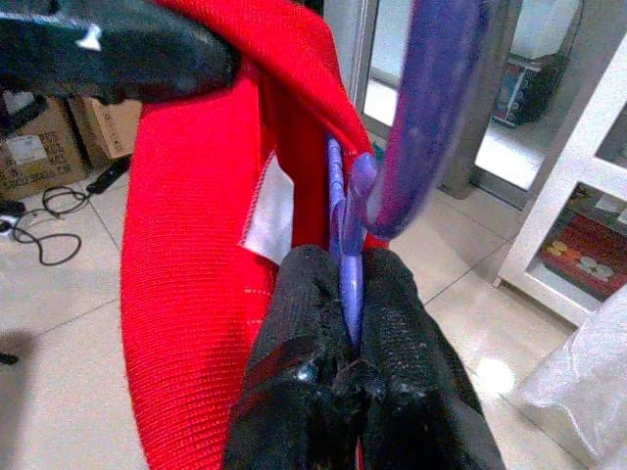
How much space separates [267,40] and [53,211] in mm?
1380

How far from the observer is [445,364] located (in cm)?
6.2

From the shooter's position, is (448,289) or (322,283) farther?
(448,289)

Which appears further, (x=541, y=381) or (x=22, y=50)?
(x=541, y=381)

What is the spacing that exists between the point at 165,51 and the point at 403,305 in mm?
102

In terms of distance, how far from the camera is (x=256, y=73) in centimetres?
13.4

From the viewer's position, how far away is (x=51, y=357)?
2.992 feet

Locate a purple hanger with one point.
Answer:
(344, 245)

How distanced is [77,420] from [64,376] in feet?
0.370

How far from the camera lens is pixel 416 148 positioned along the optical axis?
54 mm

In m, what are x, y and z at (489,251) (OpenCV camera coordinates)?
(0.524, 0.062, 1.189)

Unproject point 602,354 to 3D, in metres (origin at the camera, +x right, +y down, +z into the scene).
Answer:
(0.504, 0.218, 0.695)

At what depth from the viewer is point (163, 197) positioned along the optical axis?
12.0 centimetres

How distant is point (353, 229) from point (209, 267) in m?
0.050

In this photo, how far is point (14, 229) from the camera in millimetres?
1188

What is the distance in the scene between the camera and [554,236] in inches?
41.27

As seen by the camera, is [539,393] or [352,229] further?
[539,393]

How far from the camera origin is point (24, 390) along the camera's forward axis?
0.866 m
